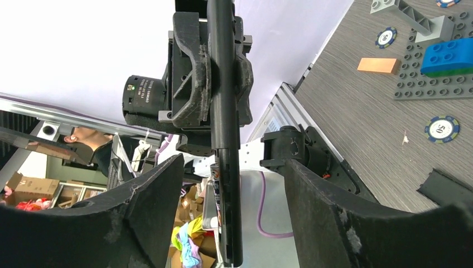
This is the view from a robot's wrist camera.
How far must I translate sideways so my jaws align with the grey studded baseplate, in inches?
11.1 inches to the right

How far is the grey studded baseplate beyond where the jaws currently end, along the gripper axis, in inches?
8.3 inches

